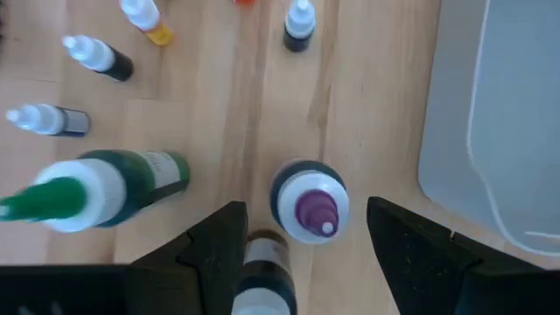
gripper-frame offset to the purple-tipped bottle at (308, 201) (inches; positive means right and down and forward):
[+0.0, -0.3, -0.3]
